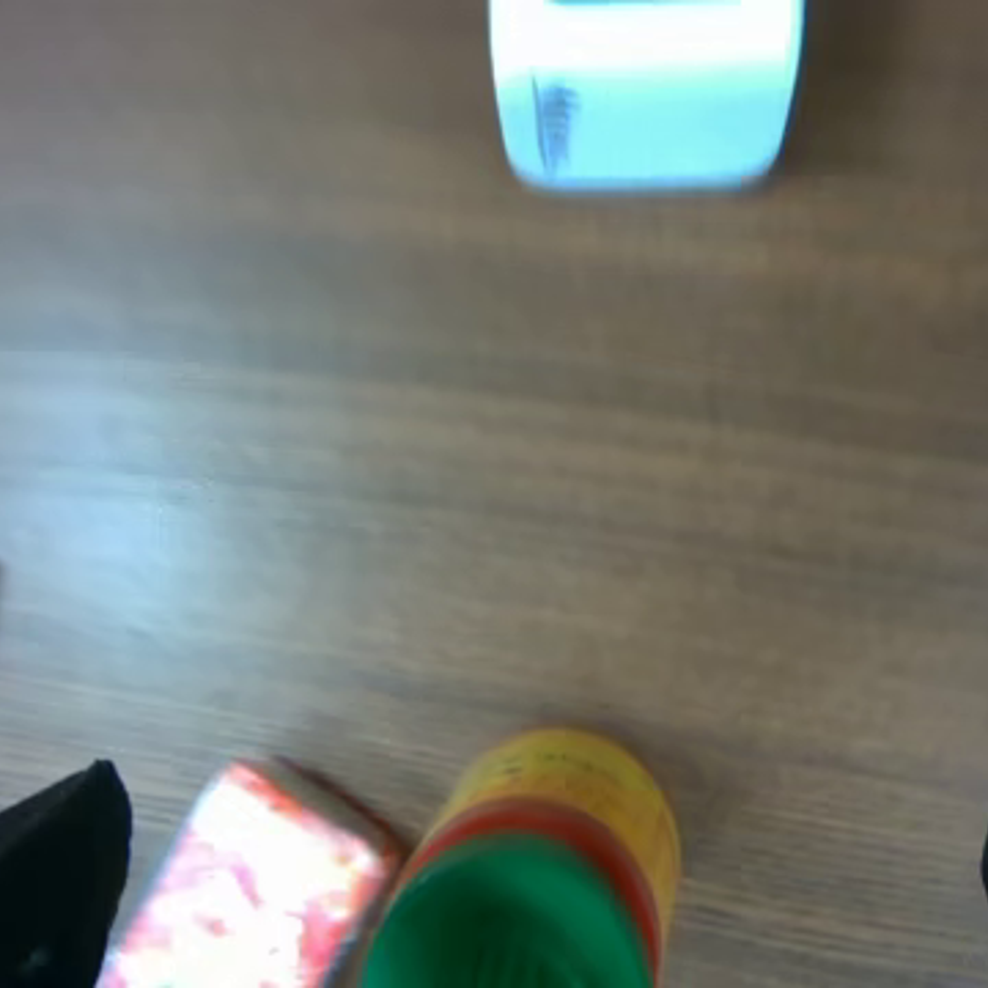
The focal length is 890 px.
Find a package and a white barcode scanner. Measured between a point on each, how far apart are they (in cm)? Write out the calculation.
Package: at (281, 863), depth ≈ 24.8 cm
White barcode scanner: at (649, 83), depth ≈ 25.9 cm
Offset across the image ≈ 24.6 cm
Depth offset = 25.9 − 24.8 = 1.1 cm
Distance = √(offset across the image² + depth offset²) = √(24.6² + 1.1²) = 24.6 cm
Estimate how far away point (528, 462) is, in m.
0.29
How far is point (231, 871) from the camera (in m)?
0.25
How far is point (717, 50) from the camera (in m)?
0.25
